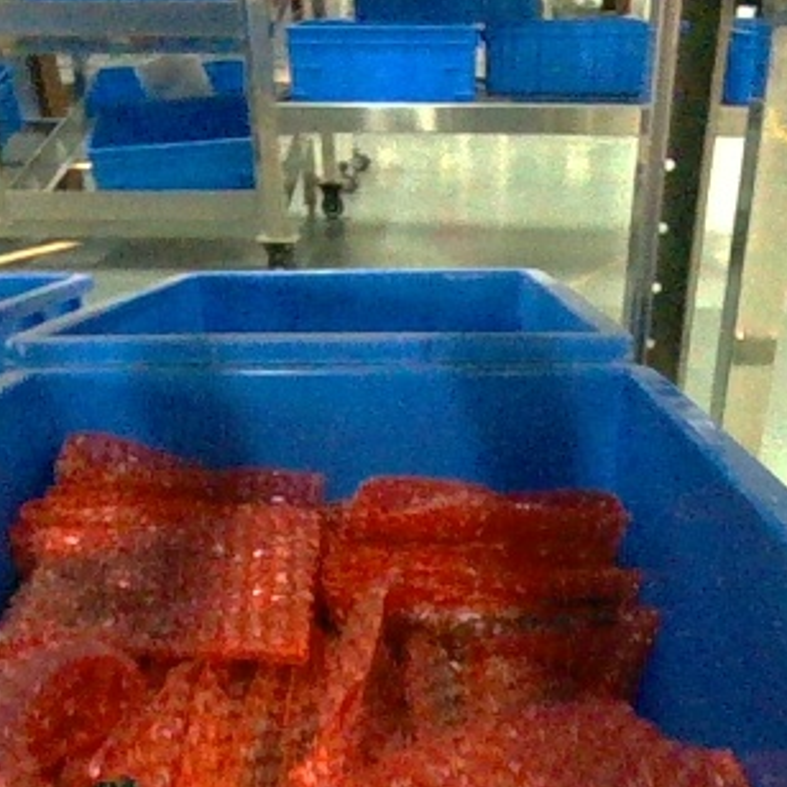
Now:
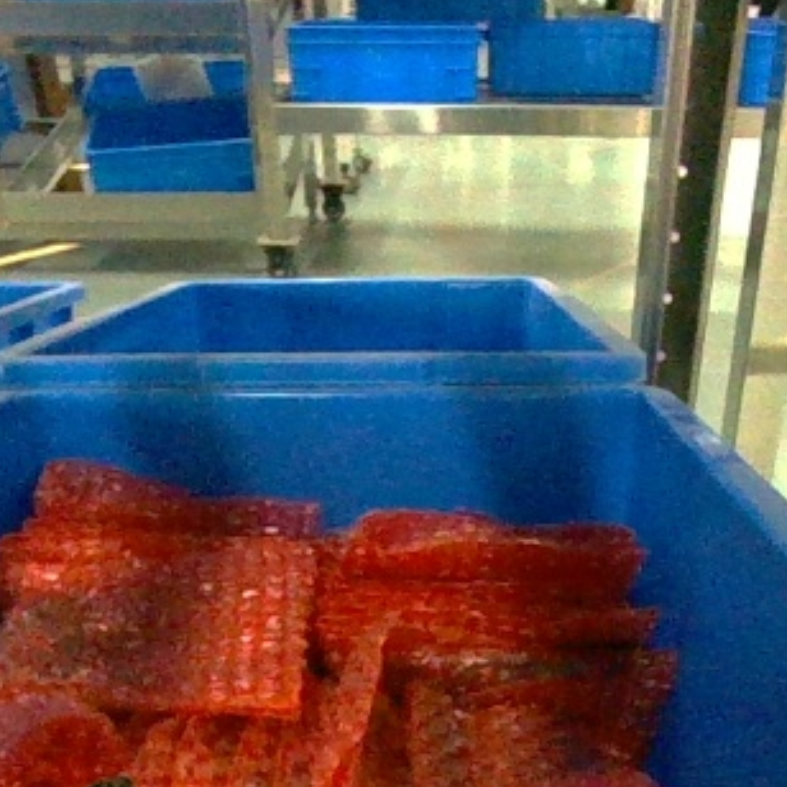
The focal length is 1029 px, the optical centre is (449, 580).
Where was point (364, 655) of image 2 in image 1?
[366, 606]
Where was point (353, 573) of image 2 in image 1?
[356, 536]
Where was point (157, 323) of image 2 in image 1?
[165, 310]
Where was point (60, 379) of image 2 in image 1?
[76, 358]
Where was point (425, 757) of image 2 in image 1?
[423, 699]
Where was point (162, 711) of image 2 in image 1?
[180, 656]
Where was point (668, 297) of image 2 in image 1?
[656, 286]
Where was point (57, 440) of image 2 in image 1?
[74, 415]
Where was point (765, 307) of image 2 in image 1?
[748, 299]
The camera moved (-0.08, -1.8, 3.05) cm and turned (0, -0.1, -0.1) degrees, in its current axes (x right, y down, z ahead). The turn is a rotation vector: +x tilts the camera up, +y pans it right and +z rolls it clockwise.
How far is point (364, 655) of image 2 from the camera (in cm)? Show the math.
Same point in image 1: (366, 606)
Lens distortion: small
Without the rotation = (366, 606) rotated by (0, 0.1, 0.1) degrees = (368, 606)
Parallax in y = 606 − 655 = -49 px
Pixels from centre = 606 − 580 = 26 px
Depth = (focal length × move down − pixels from centre × move ahead) / parallax = (1029 × (-1.8) − 26 × 3.05) / (-49) = (-1852.2 − 79.3) / (-49) = -1931.5 / (-49) = 39.4 cm
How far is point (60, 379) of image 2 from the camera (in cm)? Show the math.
Same point in image 1: (76, 358)
Lens distortion: small
Without the rotation = (76, 358) rotated by (0, 0.1, 0.1) degrees = (78, 357)
Parallax in y = 357 − 379 = -22 px
Pixels from centre = 357 − 580 = -223 px
Depth = (focal length × move down − pixels from centre × move ahead) / parallax = (1029 × (-1.8) − (-223) × 3.05) / (-22) = (-1852.2 − (-680.15)) / (-22) = -1172.05 / (-22) = 53.3 cm
